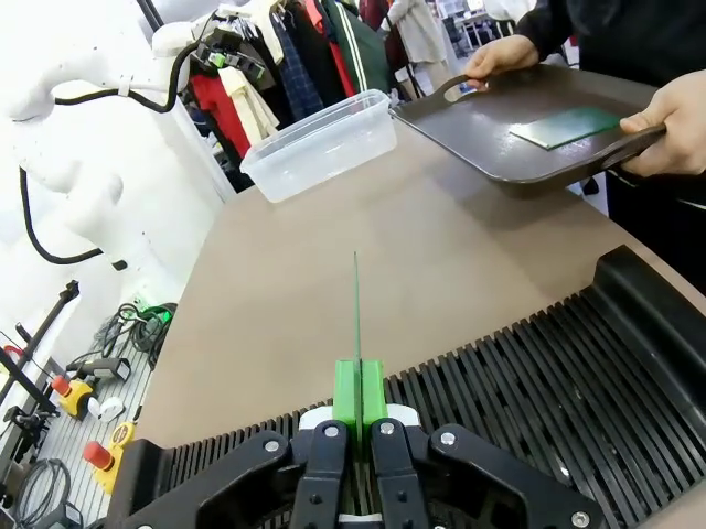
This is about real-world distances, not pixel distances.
Query: Distance, point (372, 442) to point (456, 271)? A rough figure will do. Say it as you would aloud.
Result: Thirty-two centimetres.
Query: What distance separates point (318, 280) from the camera? A rough figure will do. Say it as you would aloud.
Result: Fifty-one centimetres.
Query: If I drew a straight line from point (318, 280) to point (599, 390), how long would it be? A rough figure will do. Say it as you would aloud.
Result: Thirty-six centimetres.
Query: How much farther from the viewer is point (581, 122) than point (461, 456)? A rough figure will do. Say it as you would aloud.
Result: Twenty-seven centimetres.
Query: Please tell me the depth of point (198, 31) as seen from the camera. A rough figure will do. Say it as you would aloud.
Result: Seventy-three centimetres.
Query: What distance separates point (372, 442) from the camera? A rough figure will do. Say it as you would aloud.
Result: Ten centimetres.
